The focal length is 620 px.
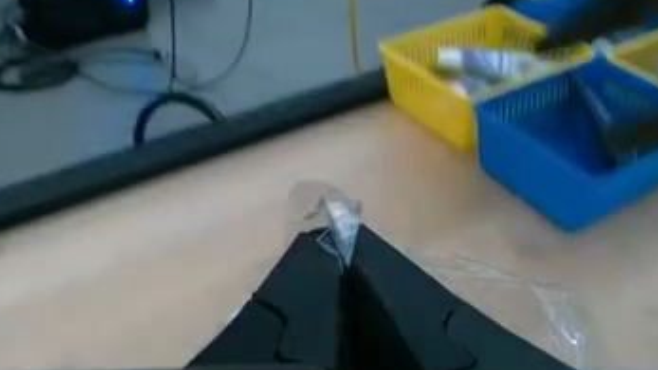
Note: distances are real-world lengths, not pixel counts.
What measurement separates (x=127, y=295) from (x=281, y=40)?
2109 mm

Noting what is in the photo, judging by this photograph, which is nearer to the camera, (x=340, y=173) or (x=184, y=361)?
(x=184, y=361)

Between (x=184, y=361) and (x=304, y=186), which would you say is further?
(x=304, y=186)

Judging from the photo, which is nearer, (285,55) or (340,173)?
(340,173)

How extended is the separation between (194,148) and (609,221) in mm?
314

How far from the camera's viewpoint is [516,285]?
0.41m

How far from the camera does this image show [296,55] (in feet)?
7.54

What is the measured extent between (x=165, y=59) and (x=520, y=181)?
1.99 m

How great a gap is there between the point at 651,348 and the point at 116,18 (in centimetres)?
234.4

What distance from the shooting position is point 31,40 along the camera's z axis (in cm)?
226.4

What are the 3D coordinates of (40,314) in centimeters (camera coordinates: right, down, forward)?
(-17.5, 7.8, 36.5)

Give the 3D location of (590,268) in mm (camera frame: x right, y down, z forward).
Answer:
(173, 55, 430)

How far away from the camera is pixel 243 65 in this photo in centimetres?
223.0

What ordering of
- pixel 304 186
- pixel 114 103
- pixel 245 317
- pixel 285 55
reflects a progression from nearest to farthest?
pixel 245 317 < pixel 304 186 < pixel 114 103 < pixel 285 55

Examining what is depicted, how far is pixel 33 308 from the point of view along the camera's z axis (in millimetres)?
368

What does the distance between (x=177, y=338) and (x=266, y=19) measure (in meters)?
2.32

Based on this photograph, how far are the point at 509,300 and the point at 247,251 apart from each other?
171 mm

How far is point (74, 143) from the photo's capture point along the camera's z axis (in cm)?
183.1

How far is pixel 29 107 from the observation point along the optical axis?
77.25 inches

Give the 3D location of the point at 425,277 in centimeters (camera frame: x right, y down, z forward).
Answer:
(1.3, 1.2, 8.5)

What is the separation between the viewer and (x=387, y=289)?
0.08m

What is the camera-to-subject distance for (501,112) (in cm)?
48.7

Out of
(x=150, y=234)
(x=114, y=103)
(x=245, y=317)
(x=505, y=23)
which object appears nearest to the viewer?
(x=245, y=317)
